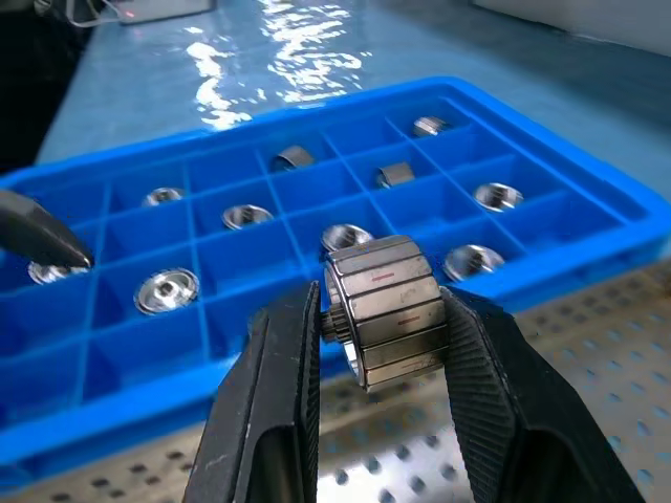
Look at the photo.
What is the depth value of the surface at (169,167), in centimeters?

~30.2 cm

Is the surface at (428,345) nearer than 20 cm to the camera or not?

yes

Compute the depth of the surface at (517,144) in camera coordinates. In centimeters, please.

~27.5 cm

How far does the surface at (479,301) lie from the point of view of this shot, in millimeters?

~85 mm

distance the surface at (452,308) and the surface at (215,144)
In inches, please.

~10.3 in

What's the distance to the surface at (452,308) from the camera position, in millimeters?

~87 mm

